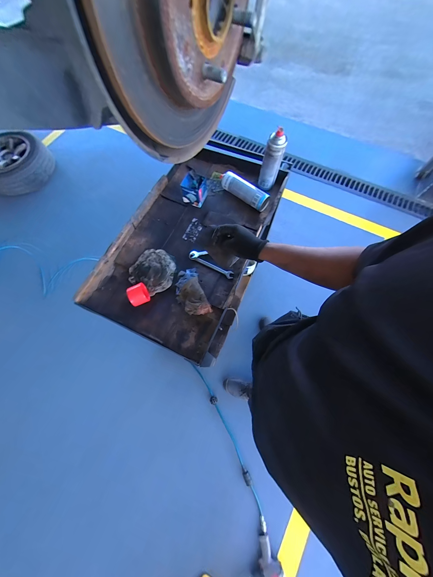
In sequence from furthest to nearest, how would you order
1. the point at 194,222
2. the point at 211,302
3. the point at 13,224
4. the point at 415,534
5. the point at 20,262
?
the point at 13,224 > the point at 20,262 > the point at 194,222 > the point at 211,302 > the point at 415,534

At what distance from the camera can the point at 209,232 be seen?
57.3 centimetres

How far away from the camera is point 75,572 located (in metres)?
1.14

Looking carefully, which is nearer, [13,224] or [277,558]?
[277,558]

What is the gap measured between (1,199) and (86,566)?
8.702ft

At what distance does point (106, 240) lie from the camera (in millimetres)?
1902

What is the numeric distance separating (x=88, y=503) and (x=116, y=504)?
0.533 ft

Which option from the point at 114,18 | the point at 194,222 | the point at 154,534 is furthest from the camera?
the point at 154,534

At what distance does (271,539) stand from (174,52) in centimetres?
172.1

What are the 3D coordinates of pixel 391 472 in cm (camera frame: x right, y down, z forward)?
(12.9, 13.6, 15.7)

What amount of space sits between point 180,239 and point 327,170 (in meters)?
1.73

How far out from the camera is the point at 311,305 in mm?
1352

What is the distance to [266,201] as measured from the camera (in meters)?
0.79

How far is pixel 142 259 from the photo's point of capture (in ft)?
2.48

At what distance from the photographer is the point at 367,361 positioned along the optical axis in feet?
0.69

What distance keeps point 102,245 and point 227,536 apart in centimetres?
217.9

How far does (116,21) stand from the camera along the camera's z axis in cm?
16.1

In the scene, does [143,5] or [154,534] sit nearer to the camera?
[143,5]

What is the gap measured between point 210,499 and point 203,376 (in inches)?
26.33

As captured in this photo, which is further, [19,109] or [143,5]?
[19,109]

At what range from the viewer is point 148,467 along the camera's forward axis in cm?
128.4

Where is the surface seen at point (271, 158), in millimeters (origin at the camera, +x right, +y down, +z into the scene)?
(188, -447, 733)

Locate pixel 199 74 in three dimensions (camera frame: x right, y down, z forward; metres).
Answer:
(-0.018, -0.232, 0.230)
